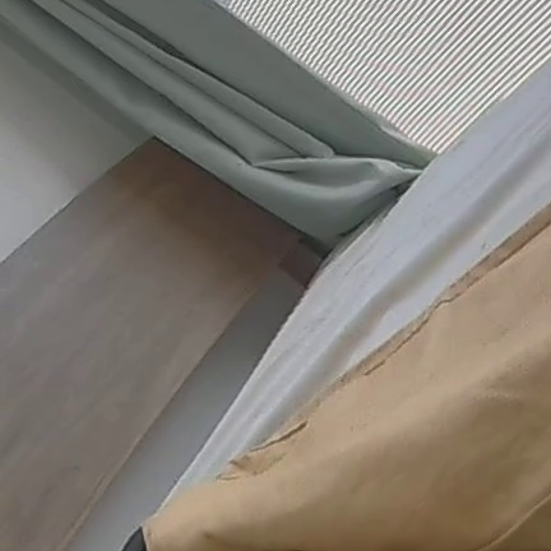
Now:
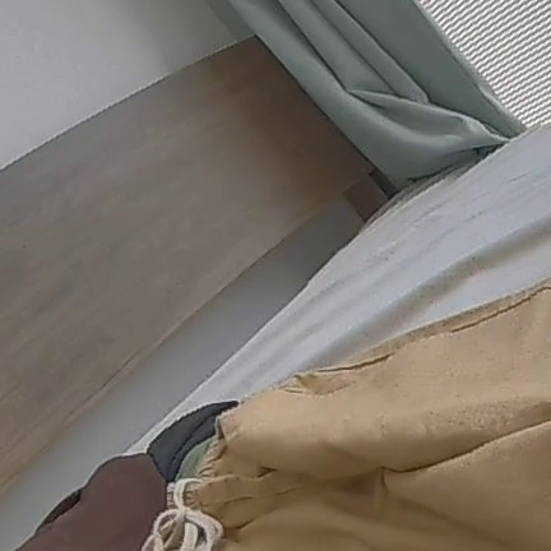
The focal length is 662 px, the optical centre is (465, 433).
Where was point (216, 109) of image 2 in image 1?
[131, 216]
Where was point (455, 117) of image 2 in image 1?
[366, 163]
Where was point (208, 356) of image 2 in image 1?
[173, 463]
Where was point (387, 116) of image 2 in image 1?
[299, 180]
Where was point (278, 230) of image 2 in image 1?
[220, 318]
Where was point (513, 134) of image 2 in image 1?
[425, 164]
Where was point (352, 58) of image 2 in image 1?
[251, 132]
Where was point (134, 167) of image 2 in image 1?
[64, 293]
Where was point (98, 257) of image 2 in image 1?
[47, 389]
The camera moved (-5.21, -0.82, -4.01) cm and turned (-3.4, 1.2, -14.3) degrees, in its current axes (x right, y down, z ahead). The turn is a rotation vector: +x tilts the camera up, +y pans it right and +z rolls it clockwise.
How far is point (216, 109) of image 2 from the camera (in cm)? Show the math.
Match in image 1: (131, 216)
Lens distortion: too large to triangulate
Depth ≈ 116.5 cm
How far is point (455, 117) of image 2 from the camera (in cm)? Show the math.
Match in image 1: (366, 163)
Lens distortion: too large to triangulate
Depth ≈ 116.6 cm
